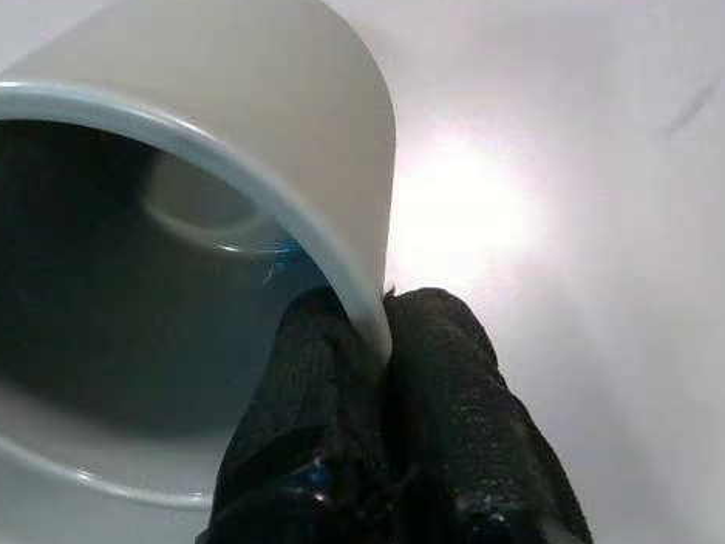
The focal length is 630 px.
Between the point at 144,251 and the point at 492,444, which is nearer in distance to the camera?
the point at 492,444

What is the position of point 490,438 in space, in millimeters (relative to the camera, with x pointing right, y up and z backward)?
(13, -17, -63)

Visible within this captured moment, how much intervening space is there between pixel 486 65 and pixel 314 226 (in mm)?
160

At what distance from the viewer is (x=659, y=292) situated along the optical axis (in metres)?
0.193

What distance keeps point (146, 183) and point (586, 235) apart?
13.0cm

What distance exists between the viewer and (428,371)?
0.072 meters

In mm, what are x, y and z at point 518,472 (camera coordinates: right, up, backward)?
(15, -19, -61)

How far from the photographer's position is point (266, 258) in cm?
16.0

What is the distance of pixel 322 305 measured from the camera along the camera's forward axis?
7.9 centimetres

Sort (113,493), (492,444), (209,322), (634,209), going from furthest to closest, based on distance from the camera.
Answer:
(634,209) > (209,322) > (113,493) > (492,444)

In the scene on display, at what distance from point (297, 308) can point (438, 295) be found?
0.021 m

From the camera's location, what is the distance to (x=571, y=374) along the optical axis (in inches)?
7.23

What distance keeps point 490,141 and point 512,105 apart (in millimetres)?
15

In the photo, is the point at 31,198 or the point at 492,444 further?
the point at 31,198

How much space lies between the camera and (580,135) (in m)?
0.206

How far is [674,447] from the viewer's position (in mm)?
179

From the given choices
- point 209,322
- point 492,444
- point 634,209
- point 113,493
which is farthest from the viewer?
point 634,209

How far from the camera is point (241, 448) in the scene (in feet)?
0.211

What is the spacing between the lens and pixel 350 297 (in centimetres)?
7.5

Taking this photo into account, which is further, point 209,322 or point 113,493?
point 209,322

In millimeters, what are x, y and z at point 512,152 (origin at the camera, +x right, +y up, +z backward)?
(48, 38, -203)

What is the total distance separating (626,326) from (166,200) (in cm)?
13.6
